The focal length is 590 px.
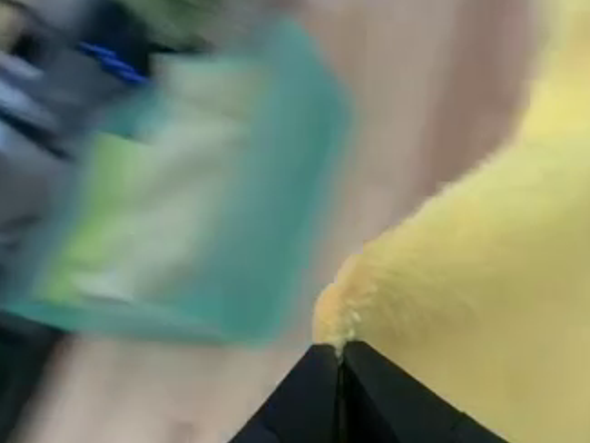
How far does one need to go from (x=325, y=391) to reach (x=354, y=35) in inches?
14.53

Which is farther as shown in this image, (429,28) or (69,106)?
(69,106)

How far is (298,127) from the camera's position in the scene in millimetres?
341

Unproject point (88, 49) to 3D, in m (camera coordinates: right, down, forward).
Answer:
(-1.072, -0.882, 3.082)

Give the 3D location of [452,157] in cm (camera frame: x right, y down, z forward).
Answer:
(7.6, -3.1, 28.8)

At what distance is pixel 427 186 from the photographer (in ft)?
0.950

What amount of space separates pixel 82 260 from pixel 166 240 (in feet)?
0.296

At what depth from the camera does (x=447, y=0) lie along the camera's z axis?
14.22 inches

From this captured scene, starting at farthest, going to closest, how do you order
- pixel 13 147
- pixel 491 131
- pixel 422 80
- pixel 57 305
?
pixel 13 147 → pixel 57 305 → pixel 422 80 → pixel 491 131

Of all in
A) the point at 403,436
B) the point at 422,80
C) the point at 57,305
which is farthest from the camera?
the point at 57,305

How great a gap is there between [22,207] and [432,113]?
3221 millimetres

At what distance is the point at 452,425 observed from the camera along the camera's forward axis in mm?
70

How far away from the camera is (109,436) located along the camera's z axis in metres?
0.369

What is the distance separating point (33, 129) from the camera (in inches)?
127.09

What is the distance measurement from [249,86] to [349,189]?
83 millimetres

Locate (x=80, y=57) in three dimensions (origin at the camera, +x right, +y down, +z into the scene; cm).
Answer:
(-118.8, -90.5, 329.5)

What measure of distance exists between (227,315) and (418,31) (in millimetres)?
206

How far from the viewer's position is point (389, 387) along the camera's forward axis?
0.083 metres

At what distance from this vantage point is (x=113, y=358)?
16.49 inches

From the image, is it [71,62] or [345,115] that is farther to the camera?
[71,62]

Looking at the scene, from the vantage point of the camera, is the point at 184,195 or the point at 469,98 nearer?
the point at 469,98

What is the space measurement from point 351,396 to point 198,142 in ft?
0.965

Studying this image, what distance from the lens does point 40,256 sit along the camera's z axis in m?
0.455
